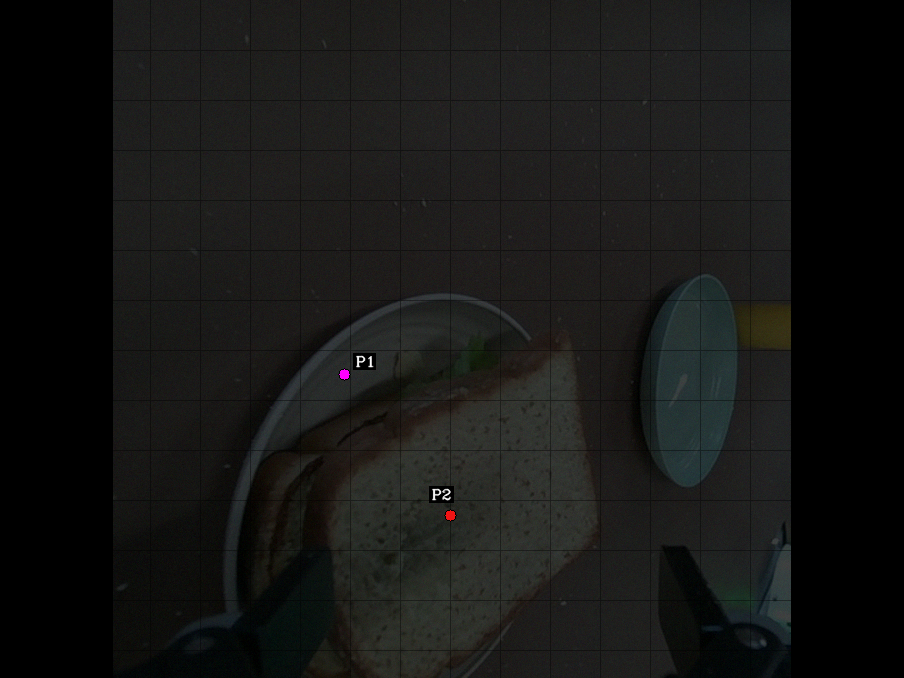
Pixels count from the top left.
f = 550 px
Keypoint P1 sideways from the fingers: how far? Should be 7.1 cm left.
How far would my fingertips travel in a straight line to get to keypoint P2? 5.6 cm in a straight line.
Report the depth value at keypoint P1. Estimated at 23.7 cm.
